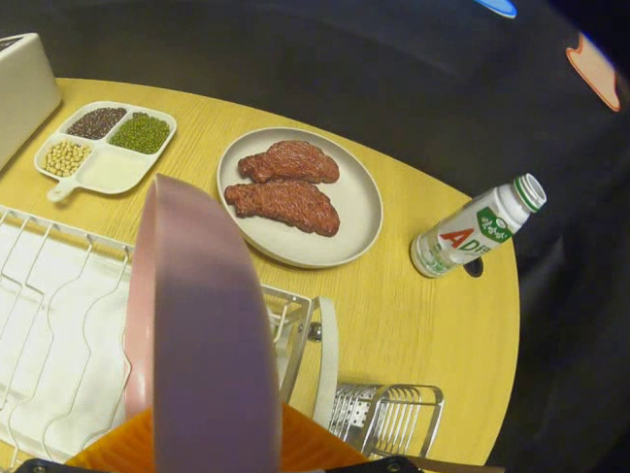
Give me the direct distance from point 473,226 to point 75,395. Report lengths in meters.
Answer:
0.419 m
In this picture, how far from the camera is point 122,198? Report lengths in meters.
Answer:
0.294 m
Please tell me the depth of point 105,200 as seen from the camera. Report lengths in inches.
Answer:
11.2 in
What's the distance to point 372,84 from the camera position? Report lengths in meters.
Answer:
0.423 m
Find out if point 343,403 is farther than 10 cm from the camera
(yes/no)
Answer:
yes
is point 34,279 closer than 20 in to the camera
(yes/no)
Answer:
yes
